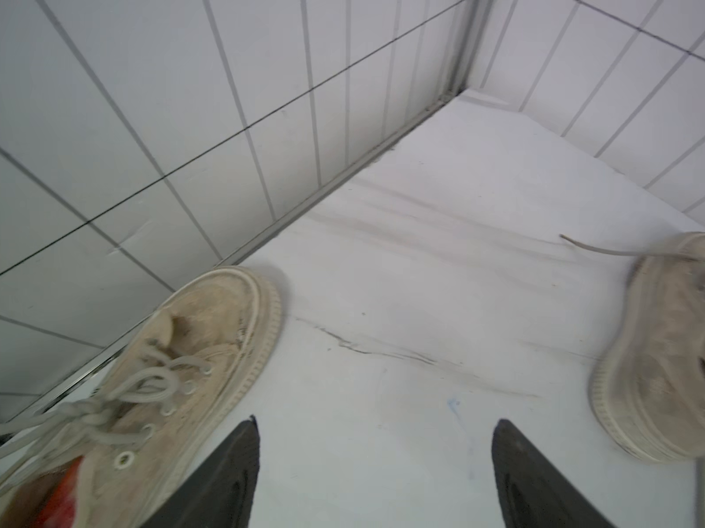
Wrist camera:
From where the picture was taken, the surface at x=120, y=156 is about 231 mm away.
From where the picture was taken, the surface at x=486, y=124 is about 431 mm away.
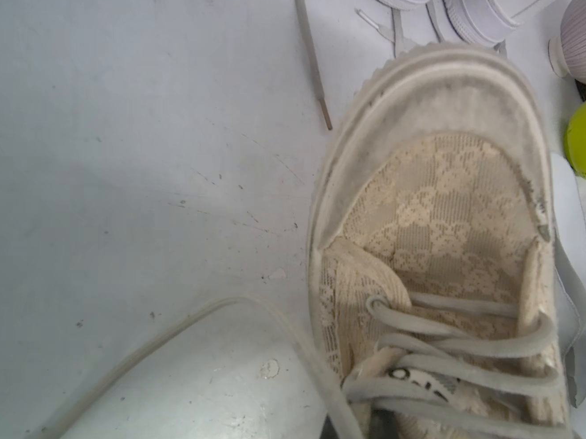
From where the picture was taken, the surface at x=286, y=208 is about 174 mm away.
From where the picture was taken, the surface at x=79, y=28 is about 147 mm away.
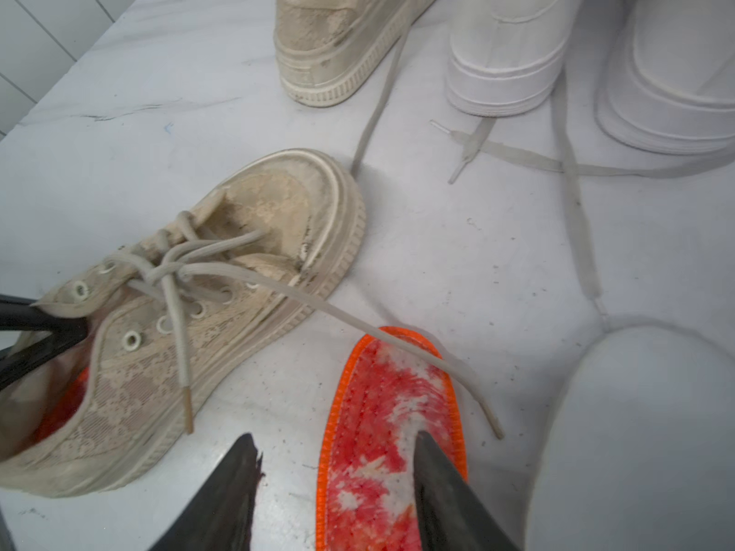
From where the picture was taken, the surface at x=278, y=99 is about 289 mm away.
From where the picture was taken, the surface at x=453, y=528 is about 67 mm away.
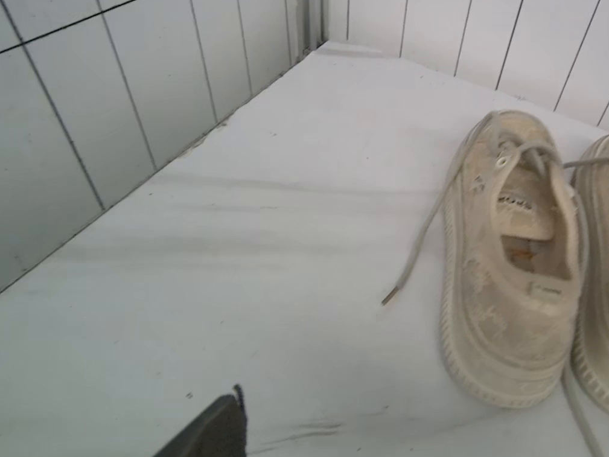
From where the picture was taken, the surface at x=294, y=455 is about 226 mm away.
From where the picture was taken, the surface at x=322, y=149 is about 367 mm away.
